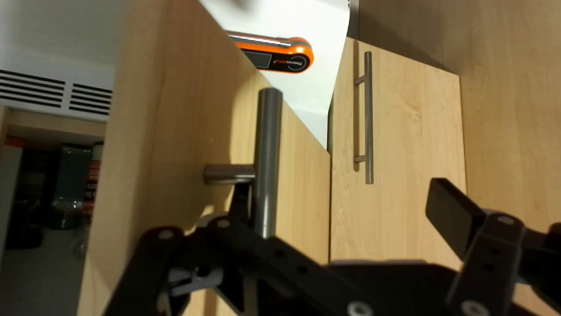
1. Estimate the camera's range to pixel (524, 77). In metres, please. Format: JSON
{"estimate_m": 0.545}
2. What distance separates pixel (309, 83) from the camera? In metres, please. Format: JSON
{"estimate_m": 0.436}
3. What's the camera depth reading for pixel (527, 168)? In metres, please. Format: JSON
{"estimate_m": 0.523}
4. depth check: pixel (377, 158) beyond pixel (113, 162)? Format: JSON
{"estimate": true}
